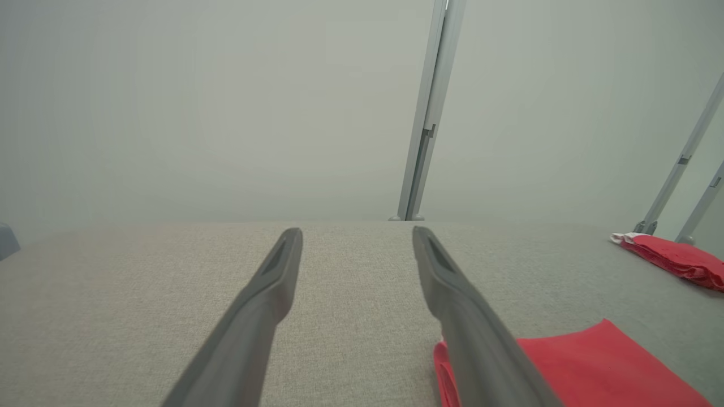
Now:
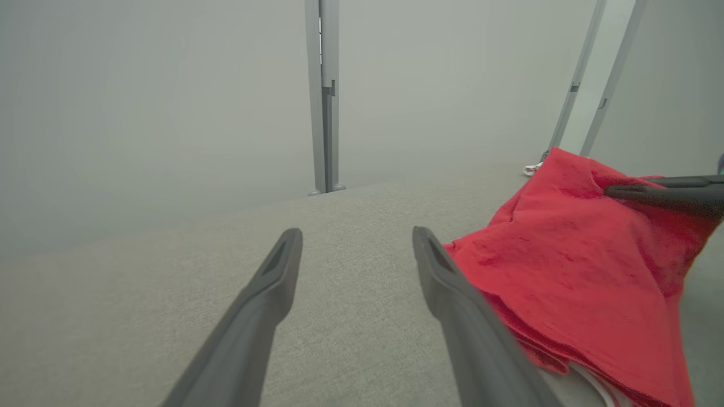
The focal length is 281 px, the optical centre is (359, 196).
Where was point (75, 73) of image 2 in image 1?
[247, 96]
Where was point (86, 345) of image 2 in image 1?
hidden
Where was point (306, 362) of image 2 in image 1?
[409, 342]
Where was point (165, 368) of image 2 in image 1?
[312, 319]
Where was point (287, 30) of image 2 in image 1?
[404, 80]
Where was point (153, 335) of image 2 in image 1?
[300, 296]
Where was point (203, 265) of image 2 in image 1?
[328, 257]
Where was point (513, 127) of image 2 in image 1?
[607, 191]
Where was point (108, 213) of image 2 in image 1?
[239, 202]
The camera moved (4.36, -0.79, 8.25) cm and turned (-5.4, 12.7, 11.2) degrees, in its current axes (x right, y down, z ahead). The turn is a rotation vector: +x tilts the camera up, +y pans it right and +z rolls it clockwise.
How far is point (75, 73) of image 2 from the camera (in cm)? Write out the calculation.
Match in image 1: (247, 96)
Lens distortion: too large to triangulate
Depth ~ 41.0 cm
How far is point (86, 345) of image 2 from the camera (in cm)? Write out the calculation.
Match in image 1: hidden, so can't triangulate
Depth ~ 18.9 cm
